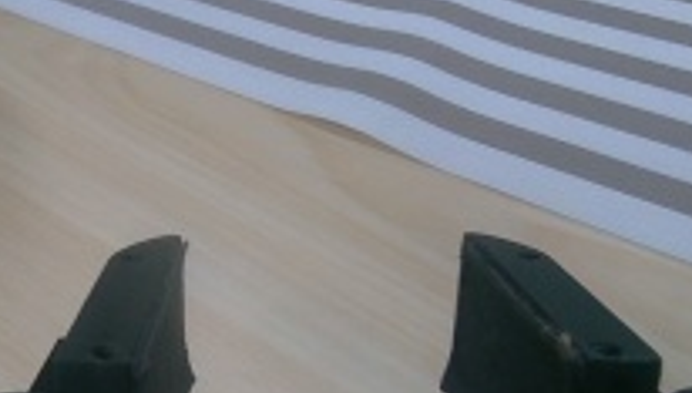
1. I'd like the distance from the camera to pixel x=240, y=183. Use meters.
about 0.215 m
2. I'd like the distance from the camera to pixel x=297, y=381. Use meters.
about 0.171 m
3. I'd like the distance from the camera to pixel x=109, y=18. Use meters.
about 0.277 m
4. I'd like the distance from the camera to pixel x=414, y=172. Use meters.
about 0.214 m
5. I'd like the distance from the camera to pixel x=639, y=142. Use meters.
about 0.218 m
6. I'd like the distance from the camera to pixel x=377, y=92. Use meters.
about 0.238 m
